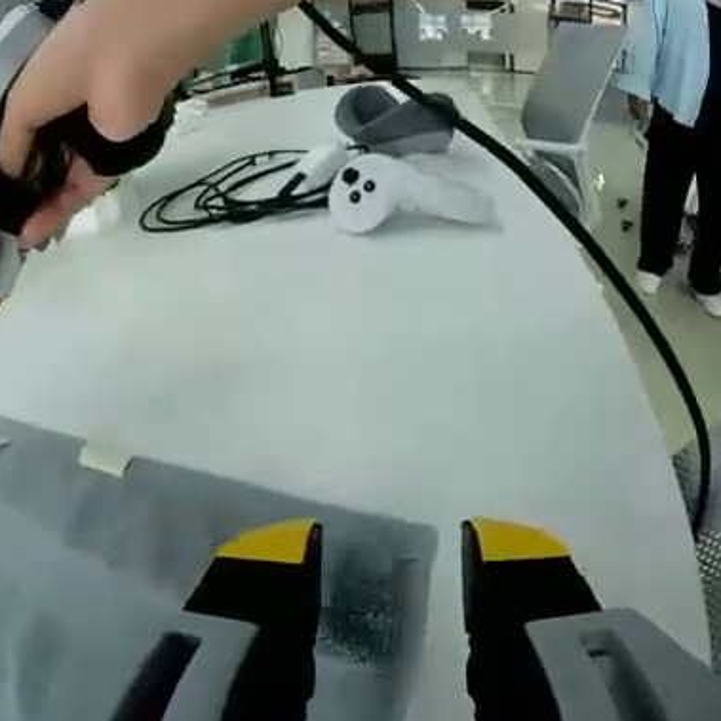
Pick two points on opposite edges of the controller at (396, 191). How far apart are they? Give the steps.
Real size ≈ 11.2 cm
Endpoints: (330, 196), (467, 186)
Size in pixels = sqrt((467 - 330)^2 + (196 - 186)^2) = 137 px
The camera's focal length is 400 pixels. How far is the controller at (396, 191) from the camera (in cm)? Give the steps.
Distance = focal length * real size / size in pixels = 400 * 11.2 / 137 = 32.7 cm
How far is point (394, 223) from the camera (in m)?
0.33
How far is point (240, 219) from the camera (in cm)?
35.2
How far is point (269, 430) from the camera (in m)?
0.18
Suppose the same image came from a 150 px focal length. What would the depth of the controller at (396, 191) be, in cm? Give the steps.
Distance = focal length * real size / size in pixels = 150 * 11.2 / 137 = 12.3 cm
